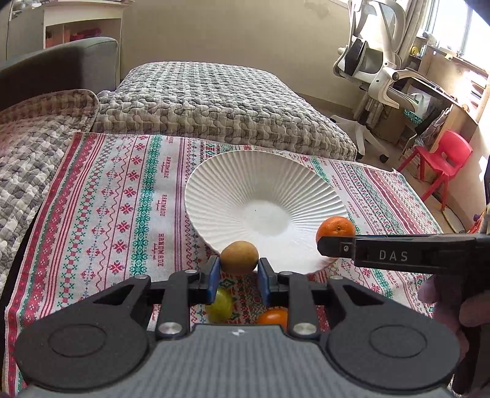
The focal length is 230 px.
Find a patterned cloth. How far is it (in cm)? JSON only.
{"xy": [228, 104], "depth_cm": 42.1}
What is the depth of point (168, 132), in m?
0.381
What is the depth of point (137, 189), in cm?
29.2
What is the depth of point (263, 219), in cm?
30.2
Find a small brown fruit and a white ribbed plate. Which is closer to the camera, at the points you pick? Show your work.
Small brown fruit: pixel (239, 259), depth ≈ 15.0 cm
White ribbed plate: pixel (264, 199), depth ≈ 32.7 cm
Compare the depths: 15.0 < 32.7
Closer: small brown fruit
